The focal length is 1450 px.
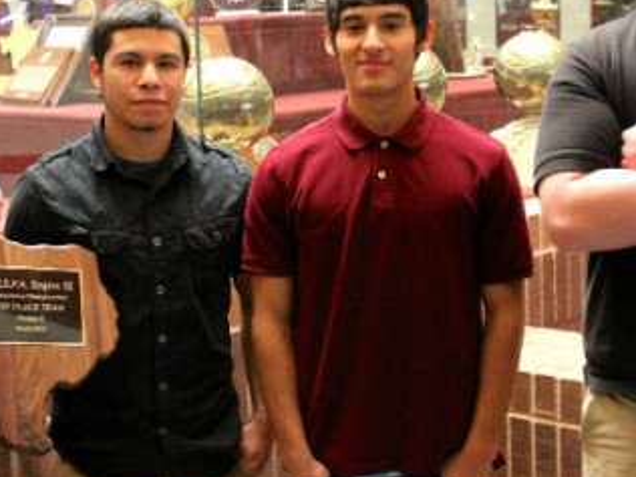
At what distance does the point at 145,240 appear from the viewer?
2185 mm

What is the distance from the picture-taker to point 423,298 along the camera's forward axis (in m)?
2.09

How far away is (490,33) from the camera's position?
5241 mm

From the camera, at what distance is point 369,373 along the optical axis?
6.90 ft

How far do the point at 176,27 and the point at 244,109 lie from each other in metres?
1.16

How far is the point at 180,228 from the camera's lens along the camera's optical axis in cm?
220

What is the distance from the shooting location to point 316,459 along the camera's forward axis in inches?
84.6

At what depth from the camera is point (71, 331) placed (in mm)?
2072

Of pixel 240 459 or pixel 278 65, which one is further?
pixel 278 65

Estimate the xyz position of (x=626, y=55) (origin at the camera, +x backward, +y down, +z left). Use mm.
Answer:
(-1995, -252, -424)

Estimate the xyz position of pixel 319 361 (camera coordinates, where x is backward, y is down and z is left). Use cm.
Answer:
(-213, 18, 0)

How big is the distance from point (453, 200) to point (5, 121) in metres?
1.87

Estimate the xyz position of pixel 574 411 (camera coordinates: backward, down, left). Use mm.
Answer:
(-3269, 389, -577)

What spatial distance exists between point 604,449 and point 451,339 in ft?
0.87

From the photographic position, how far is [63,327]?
6.80 feet

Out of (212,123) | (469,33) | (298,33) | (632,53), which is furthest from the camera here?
(469,33)

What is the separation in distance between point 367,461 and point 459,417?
15cm

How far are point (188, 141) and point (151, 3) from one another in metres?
0.22

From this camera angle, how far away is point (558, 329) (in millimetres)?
4220

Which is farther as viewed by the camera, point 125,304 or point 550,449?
point 550,449

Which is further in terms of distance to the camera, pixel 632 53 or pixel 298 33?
pixel 298 33

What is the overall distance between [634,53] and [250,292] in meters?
0.69

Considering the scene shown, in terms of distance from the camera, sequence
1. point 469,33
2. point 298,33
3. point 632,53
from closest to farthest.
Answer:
1. point 632,53
2. point 298,33
3. point 469,33
